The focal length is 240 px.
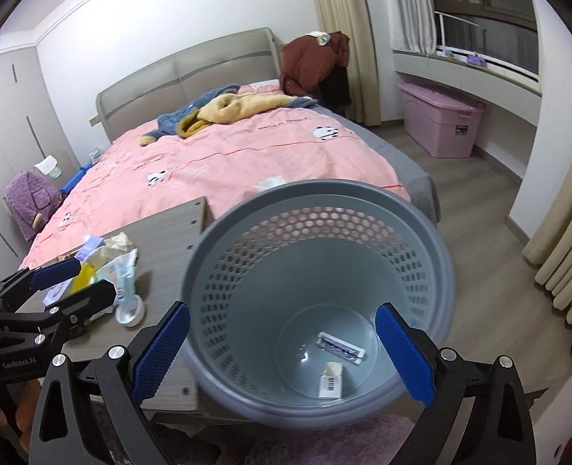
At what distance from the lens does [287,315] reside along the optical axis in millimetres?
414

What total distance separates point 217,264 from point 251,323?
0.396 feet

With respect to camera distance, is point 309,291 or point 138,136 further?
point 138,136

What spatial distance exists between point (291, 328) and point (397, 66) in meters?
2.20

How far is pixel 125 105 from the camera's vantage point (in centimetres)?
165.8

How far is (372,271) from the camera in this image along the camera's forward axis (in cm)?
31.4

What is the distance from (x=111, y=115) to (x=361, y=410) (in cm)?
269.8

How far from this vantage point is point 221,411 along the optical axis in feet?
0.58

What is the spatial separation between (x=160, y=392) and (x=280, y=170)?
478mm

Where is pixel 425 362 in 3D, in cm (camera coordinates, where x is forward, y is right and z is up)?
(6.1, 4.8, -4.4)

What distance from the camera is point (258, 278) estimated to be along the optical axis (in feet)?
1.10

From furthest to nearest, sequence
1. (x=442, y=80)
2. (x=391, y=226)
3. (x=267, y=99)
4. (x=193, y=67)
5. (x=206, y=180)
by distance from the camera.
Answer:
(x=193, y=67) > (x=442, y=80) > (x=267, y=99) > (x=206, y=180) > (x=391, y=226)

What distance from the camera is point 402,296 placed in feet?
0.81

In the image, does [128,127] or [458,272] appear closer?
[458,272]

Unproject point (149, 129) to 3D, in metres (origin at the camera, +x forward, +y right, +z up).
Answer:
(1.482, -1.061, 0.810)

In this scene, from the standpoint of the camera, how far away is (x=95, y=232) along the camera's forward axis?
49.1cm

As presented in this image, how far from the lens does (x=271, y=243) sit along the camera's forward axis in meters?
0.33

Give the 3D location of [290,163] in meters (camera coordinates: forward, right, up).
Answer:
(0.542, 0.011, 0.164)

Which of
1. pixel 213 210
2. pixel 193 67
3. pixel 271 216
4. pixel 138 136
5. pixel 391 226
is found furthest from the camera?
pixel 193 67

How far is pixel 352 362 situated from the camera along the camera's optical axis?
33.8 cm

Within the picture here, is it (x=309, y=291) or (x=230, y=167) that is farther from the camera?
(x=230, y=167)

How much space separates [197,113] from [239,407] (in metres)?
1.22

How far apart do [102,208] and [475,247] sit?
1.54 meters
